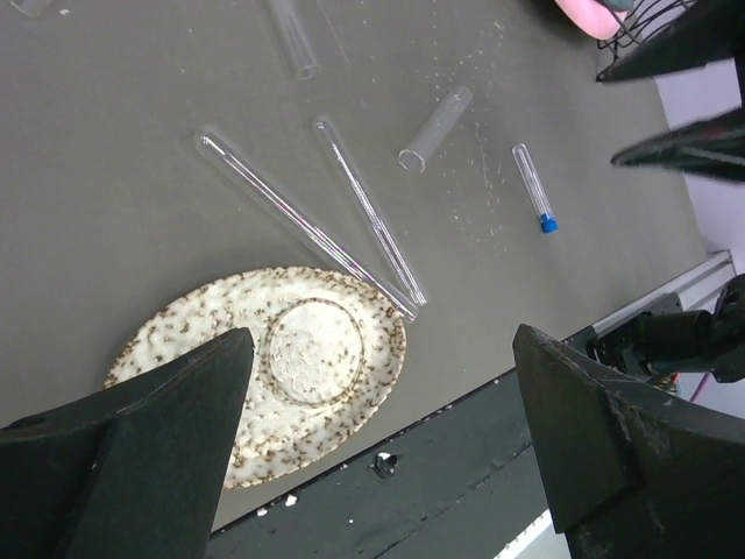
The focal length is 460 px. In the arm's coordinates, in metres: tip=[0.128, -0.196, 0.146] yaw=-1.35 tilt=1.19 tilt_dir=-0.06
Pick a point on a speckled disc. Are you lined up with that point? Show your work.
Speckled disc: at (279, 373)
Spot straight below the gripper: (247, 359)
Gap right in the image ≈ 0.019 m
Gap up in the image ≈ -0.007 m
Image right, in the arm's axes = (cos(yaw), sin(yaw)) = (cos(-1.35), sin(-1.35)) = (0.219, -0.976)
Image up, in the arm's axes = (-sin(yaw), cos(yaw)) = (0.976, 0.219)
Move = gap right * image right + gap up * image up = 0.019 * (0.219, -0.976) + (-0.007) * (0.976, 0.219) = (-0.003, -0.020) m
Goal = tip + move = (0.128, -0.196) + (-0.003, -0.020) = (0.125, -0.216) m
Distance to move = sqrt((-0.003)^2 + (-0.020)^2) = 0.02022 m
Lined up (within 0.02 m)? 0.02022 >= 0.02, so no
